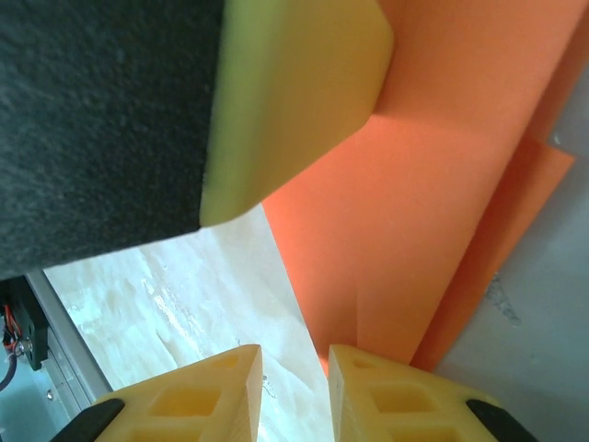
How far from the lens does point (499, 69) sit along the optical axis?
60 millimetres

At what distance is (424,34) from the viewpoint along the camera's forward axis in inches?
2.60

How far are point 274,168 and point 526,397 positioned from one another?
0.066 meters

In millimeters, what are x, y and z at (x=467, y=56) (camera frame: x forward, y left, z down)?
(62, -30, -29)

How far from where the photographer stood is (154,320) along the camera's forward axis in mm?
168

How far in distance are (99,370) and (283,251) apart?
0.671ft

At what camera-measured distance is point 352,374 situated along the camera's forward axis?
7.2cm

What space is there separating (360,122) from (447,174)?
0.065 ft

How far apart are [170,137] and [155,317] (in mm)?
150

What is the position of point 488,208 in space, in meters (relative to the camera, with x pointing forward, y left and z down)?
(0.067, -0.036, -0.003)

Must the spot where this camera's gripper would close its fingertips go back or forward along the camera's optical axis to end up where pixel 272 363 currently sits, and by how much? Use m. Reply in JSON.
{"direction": "forward", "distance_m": 0.023}

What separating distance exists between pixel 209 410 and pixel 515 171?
2.86 inches

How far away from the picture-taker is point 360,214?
0.275ft

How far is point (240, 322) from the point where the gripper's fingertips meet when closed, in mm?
37

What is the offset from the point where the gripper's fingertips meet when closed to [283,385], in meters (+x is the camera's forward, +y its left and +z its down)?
(0.022, 0.004, 0.016)

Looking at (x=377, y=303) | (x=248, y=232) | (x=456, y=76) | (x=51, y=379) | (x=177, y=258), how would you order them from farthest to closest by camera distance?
(x=51, y=379) > (x=177, y=258) > (x=248, y=232) > (x=377, y=303) > (x=456, y=76)

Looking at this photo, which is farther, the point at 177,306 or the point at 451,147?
the point at 177,306

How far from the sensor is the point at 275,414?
0.394ft

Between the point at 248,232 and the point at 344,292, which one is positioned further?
the point at 248,232

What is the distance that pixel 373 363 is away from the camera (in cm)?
7.8

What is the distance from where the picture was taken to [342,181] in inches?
3.36

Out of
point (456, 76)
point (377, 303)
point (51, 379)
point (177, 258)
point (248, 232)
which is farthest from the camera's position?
point (51, 379)

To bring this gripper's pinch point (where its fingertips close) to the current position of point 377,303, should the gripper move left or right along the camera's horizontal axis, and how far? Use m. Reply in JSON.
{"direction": "right", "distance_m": 0.019}

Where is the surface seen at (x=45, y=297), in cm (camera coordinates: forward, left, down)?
(28.9, 20.2, 5.9)

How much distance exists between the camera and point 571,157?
0.058 metres

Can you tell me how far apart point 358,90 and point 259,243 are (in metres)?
0.061

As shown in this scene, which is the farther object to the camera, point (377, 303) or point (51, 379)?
point (51, 379)
